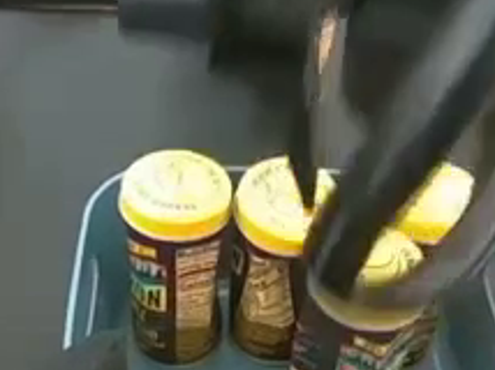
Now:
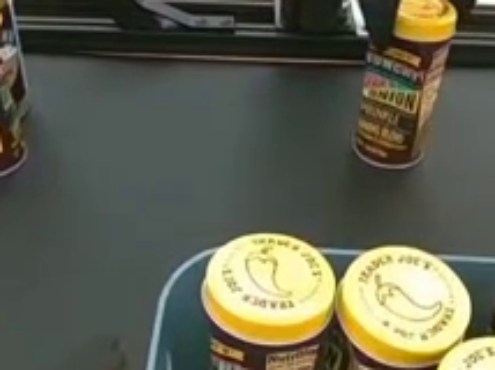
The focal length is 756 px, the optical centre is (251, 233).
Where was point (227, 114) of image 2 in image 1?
[149, 59]
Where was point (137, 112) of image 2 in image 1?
[65, 59]
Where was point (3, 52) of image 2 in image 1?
out of view
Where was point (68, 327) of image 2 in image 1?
[7, 251]
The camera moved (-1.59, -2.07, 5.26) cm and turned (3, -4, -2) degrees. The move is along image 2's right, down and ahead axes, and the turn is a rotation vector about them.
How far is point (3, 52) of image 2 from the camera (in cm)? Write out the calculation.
In image 1: out of view, so can't triangulate
Depth ≈ 45.7 cm
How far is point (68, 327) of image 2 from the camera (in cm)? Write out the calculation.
In image 1: (7, 251)
Lens distortion: small
Corrected for the turn = (7, 251) rotated by (-3, 4, 2) degrees = (62, 282)
Parallax in y = 282 − 327 = -45 px
Pixels from centre = 282 − 233 = 49 px
Depth = (focal length × move down − pixels from centre × move ahead) / parallax = (756 × (-2.07) − 49 × 5.26) / (-45) = (-1564.92 − 257.74) / (-45) = -1822.66 / (-45) = 40.5 cm
